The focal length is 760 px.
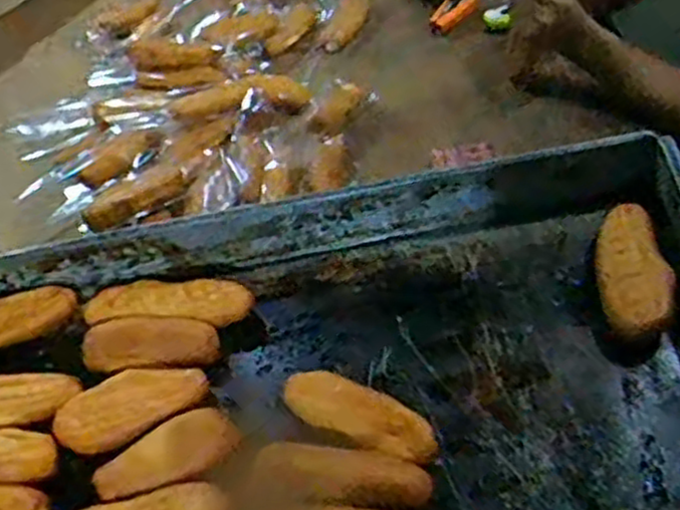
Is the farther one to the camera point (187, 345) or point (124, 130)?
point (124, 130)

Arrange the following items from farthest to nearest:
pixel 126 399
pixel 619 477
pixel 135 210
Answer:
1. pixel 135 210
2. pixel 126 399
3. pixel 619 477

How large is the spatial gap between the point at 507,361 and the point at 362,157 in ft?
1.590

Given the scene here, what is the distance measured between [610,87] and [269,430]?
72.1cm

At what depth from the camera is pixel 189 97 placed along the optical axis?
41.42 inches

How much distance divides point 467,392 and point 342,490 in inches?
5.13

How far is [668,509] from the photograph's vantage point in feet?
1.708

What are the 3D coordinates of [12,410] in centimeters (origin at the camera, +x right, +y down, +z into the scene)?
(-26.5, 12.5, 62.3)

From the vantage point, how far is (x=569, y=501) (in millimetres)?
535

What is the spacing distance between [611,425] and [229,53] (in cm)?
80.4

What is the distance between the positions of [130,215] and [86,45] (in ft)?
1.121

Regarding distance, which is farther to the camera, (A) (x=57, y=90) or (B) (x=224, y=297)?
(A) (x=57, y=90)

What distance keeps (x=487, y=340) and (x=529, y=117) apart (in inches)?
20.50

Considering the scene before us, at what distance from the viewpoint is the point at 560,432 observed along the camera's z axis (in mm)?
565

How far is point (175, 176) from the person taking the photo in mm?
965

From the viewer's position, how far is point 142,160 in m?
1.007

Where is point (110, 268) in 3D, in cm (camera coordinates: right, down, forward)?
(-20.7, 1.2, 69.3)

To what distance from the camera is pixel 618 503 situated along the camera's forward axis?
1.734 feet

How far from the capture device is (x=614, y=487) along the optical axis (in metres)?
0.535

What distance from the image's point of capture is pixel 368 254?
0.690 metres

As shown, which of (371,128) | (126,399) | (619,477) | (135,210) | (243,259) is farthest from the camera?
(371,128)

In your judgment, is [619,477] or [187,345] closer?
[619,477]

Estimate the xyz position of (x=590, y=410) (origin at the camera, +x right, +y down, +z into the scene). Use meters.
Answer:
(0.187, 0.116, 0.570)
